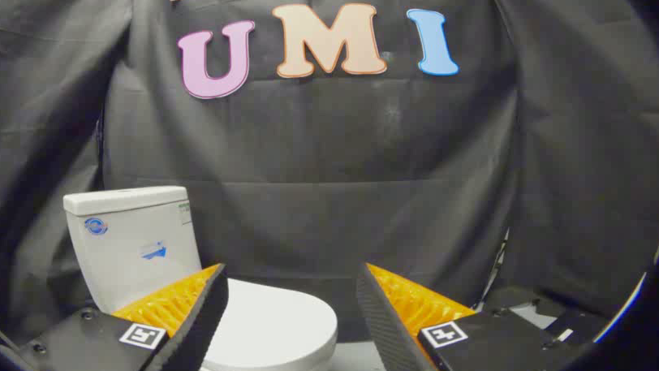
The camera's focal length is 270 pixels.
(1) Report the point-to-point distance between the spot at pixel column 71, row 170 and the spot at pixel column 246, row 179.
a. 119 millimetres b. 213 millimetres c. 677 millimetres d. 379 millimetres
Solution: c. 677 millimetres
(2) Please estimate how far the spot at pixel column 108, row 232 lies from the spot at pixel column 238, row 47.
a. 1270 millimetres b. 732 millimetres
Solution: b. 732 millimetres
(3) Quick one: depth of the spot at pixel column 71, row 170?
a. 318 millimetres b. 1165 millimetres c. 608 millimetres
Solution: c. 608 millimetres
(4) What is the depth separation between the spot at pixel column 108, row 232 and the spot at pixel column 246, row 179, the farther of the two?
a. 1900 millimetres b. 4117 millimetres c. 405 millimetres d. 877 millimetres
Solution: c. 405 millimetres
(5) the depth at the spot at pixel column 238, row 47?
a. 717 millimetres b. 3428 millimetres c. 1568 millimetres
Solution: a. 717 millimetres
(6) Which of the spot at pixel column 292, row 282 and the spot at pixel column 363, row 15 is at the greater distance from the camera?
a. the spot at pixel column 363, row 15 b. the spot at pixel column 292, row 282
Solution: b. the spot at pixel column 292, row 282
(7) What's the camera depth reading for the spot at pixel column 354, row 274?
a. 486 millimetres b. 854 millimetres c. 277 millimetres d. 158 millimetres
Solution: b. 854 millimetres
